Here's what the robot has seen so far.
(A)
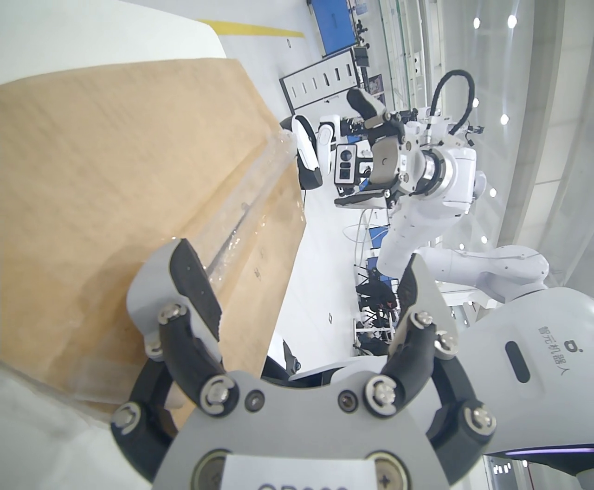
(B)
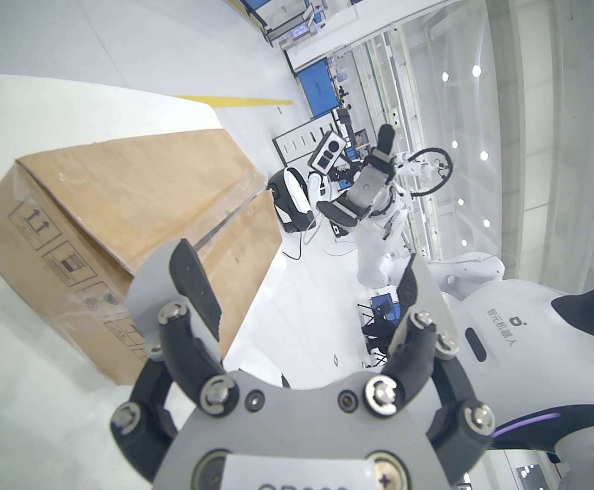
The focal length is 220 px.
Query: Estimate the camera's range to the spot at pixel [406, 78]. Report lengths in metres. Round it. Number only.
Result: 5.3
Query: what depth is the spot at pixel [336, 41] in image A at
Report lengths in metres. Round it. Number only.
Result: 4.6
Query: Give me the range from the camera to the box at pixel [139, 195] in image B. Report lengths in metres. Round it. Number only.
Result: 0.2
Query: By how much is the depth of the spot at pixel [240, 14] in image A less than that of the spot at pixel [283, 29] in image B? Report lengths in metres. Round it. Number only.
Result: 2.3
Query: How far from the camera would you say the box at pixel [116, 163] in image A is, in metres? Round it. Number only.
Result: 0.1
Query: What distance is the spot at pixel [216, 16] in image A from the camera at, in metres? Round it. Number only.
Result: 1.6
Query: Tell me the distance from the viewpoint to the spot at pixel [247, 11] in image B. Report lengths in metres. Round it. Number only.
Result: 3.4
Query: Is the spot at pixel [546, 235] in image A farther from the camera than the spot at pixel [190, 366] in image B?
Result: Yes.
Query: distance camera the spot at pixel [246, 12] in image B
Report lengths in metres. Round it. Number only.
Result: 3.4
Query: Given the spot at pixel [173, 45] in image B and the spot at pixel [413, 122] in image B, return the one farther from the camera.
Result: spot at pixel [413, 122] in image B
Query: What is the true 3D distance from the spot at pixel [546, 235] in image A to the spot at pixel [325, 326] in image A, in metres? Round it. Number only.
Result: 6.2
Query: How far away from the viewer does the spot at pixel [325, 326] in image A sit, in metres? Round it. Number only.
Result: 2.8
